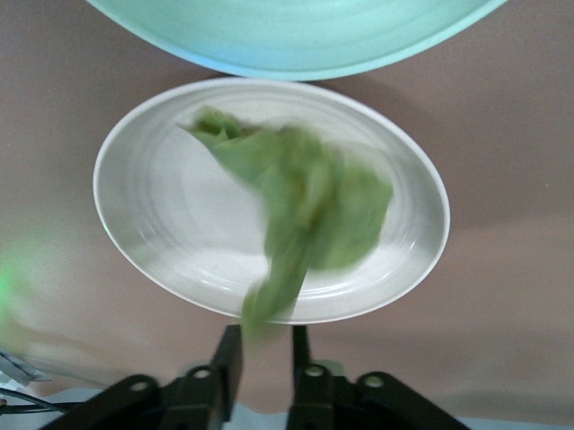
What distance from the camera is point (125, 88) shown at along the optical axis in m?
0.170

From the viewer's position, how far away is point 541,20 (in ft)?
0.435

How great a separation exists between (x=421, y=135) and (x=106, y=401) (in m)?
0.170

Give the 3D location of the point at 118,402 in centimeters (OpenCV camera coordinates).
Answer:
(-5.0, 5.5, 10.1)

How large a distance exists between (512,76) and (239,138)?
12.5 cm

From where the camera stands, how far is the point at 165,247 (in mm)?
242

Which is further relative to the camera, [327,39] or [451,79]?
[451,79]

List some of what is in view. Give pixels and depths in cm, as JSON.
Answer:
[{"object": "lettuce", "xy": [305, 202], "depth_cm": 17.6}]

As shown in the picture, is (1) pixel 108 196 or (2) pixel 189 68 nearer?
(2) pixel 189 68

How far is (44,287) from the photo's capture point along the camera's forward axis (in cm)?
33.2

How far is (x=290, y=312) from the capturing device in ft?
0.893

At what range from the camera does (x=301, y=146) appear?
6.69 inches

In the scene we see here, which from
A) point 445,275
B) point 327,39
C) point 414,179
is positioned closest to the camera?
point 327,39

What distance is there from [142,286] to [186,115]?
0.202m

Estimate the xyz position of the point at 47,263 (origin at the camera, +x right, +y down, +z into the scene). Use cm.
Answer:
(-21.1, 4.2, 30.1)

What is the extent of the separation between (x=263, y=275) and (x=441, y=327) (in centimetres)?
17.4

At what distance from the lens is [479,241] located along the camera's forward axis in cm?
22.6

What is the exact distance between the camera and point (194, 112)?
6.41 inches
